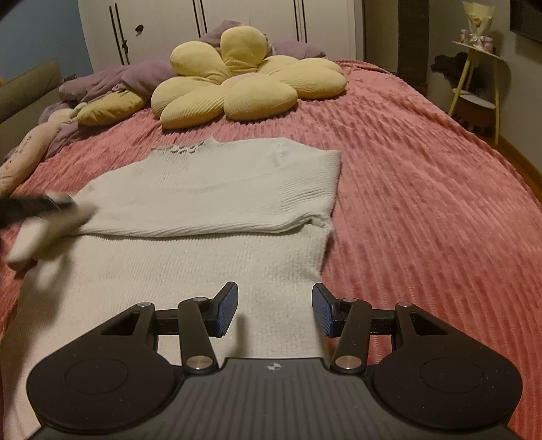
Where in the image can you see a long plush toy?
(24, 156)

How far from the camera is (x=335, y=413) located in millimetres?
40

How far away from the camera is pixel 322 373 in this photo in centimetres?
5.3

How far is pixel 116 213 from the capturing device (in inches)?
11.69

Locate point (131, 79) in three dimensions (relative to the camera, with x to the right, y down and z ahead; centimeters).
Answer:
(-51.1, -53.7, 68.6)

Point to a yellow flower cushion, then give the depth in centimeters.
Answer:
(244, 84), 48.3 centimeters

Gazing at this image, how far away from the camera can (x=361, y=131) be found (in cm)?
37.0

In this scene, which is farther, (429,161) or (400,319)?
(429,161)

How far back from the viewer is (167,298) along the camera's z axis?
19.6 cm

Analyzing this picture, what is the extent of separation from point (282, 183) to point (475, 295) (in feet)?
0.766

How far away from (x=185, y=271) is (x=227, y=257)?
0.041 m

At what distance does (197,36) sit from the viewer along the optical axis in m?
1.607

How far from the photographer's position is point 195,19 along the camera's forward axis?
148.9cm

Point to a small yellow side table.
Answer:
(478,81)

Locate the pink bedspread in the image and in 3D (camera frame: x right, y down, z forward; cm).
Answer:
[423,202], at (16.3, -2.9, 24.2)

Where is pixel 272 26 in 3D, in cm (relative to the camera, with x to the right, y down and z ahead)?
(-1.1, -164.0, 156.1)

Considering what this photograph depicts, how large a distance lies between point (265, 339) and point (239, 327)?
2.2cm

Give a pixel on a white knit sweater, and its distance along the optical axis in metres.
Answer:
(216, 210), 0.274 metres

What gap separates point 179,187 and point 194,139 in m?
0.167

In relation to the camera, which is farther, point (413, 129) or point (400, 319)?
point (413, 129)

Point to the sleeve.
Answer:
(44, 230)

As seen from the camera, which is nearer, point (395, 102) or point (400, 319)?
point (400, 319)

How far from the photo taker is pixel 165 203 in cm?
29.9
